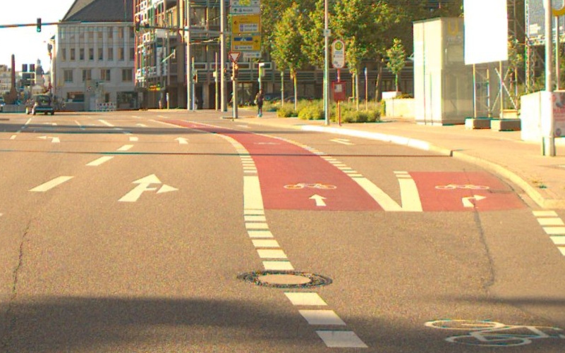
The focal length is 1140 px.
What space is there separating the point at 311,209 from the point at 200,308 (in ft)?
21.0

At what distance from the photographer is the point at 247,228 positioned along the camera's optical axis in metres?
12.6

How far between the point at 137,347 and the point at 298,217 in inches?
270

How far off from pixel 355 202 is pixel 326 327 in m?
7.67

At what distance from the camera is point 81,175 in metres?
19.3

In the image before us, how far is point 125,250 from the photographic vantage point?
10.7 meters

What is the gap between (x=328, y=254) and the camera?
10730 mm

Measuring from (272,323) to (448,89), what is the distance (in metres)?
43.3

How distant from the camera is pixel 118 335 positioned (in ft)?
23.5

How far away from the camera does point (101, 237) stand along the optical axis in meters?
11.5

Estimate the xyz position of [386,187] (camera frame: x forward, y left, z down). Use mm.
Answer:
(17336, -1527, 144)

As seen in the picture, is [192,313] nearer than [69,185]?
Yes

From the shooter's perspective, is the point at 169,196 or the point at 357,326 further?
the point at 169,196

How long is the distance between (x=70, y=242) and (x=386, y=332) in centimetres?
462

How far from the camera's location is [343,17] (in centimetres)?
5556

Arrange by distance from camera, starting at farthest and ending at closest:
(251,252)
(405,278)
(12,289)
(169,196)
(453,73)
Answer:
(453,73) → (169,196) → (251,252) → (405,278) → (12,289)

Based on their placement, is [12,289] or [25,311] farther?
[12,289]

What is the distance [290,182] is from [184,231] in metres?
5.97

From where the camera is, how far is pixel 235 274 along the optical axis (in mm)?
9730

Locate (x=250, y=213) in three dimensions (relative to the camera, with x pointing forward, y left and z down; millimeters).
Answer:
(13925, 400, 422)

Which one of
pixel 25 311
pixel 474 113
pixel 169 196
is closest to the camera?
pixel 25 311

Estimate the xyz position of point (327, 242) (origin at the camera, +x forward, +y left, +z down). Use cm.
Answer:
(1173, -45, 63)

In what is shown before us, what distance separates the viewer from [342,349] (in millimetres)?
7006
